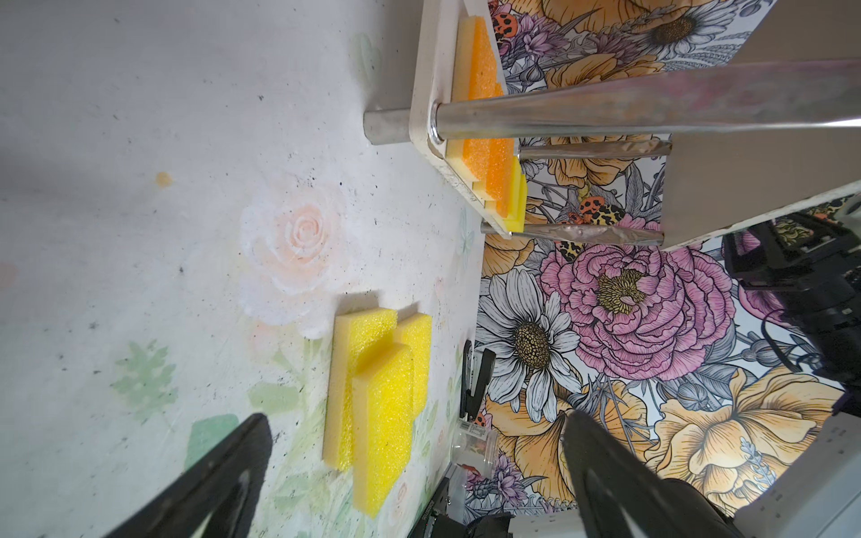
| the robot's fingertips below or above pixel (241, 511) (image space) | above |
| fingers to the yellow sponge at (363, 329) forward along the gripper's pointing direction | 137 millimetres |
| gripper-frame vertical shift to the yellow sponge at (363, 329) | 73 millimetres down |
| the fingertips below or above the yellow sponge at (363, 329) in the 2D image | below |
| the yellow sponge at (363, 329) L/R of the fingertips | left |
